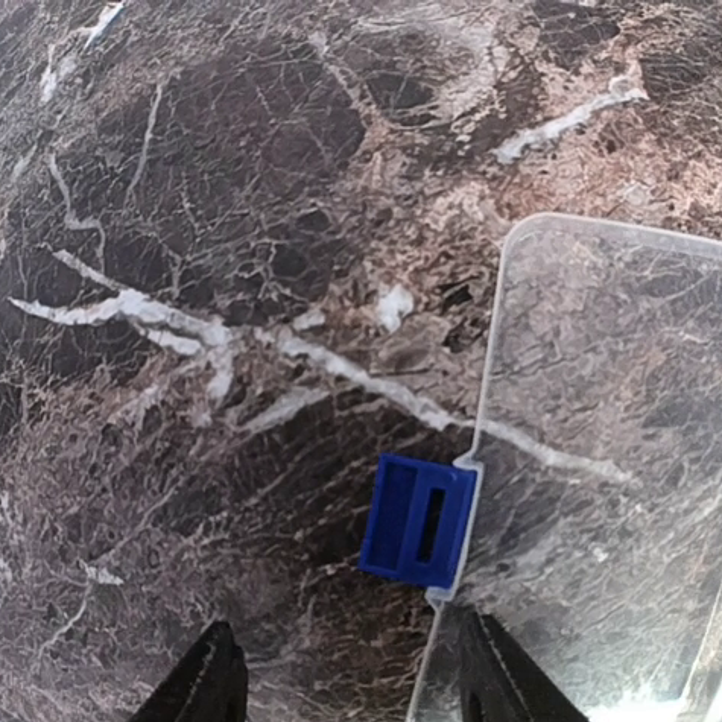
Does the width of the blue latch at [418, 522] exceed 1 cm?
yes
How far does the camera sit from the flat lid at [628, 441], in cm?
9.3 cm
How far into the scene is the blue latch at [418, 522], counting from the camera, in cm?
9.9 cm
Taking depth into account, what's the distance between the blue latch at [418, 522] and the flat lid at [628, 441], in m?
0.046 m
